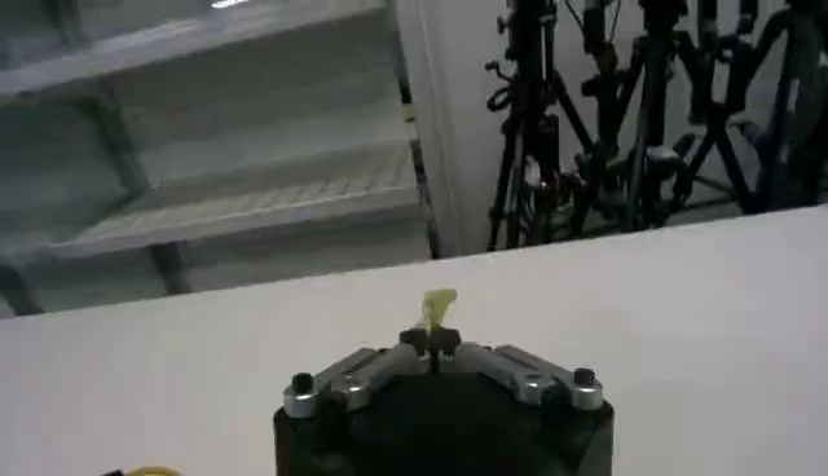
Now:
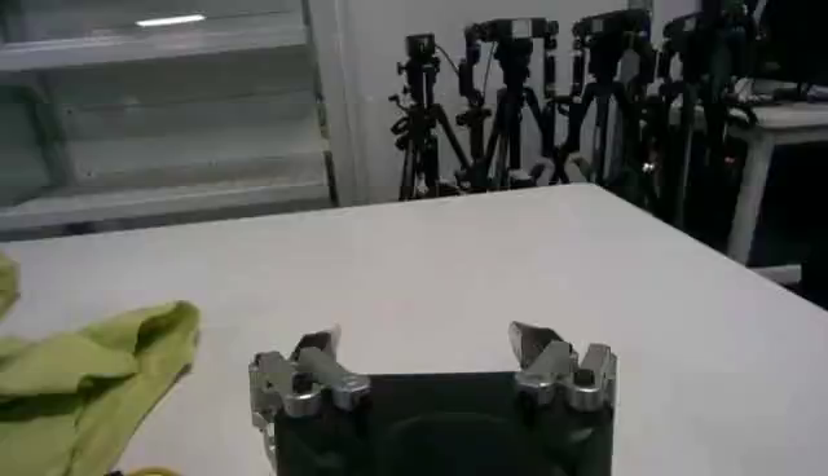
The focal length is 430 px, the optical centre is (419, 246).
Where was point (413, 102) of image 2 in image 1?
[517, 69]
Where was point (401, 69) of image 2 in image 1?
[503, 26]
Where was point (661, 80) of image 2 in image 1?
out of view
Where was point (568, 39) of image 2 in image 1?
out of view
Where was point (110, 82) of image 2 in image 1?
[172, 79]
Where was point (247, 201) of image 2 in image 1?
[323, 212]
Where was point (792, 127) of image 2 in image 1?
out of view
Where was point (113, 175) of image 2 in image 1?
[185, 181]
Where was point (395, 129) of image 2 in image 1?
[492, 105]
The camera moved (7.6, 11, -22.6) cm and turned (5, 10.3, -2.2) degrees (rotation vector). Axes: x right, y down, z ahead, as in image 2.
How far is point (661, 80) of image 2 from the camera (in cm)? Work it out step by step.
Match in image 1: out of view, so can't triangulate
Estimated depth ≈ 128.1 cm
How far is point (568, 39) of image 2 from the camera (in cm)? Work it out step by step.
Match in image 1: out of view, so can't triangulate
Estimated depth ≈ 154.8 cm
